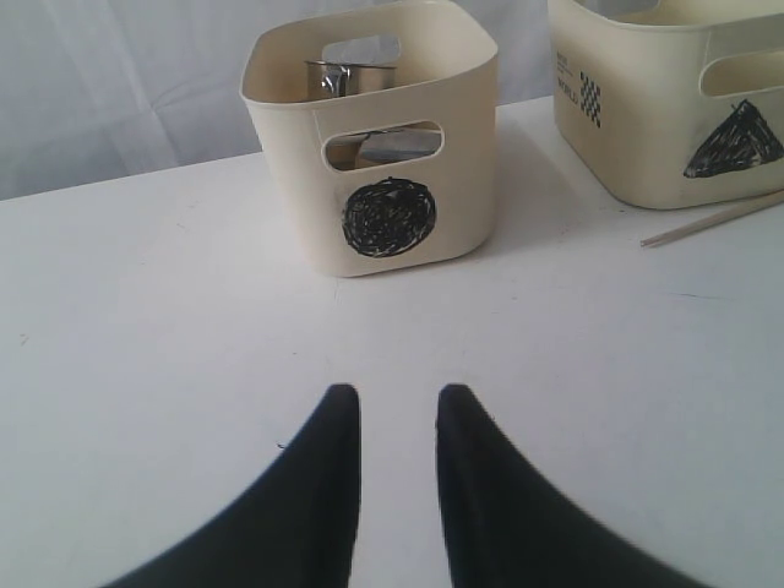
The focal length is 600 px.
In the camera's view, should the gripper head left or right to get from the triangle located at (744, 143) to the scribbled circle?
Left.

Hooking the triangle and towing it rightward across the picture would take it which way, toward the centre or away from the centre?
Away from the centre.

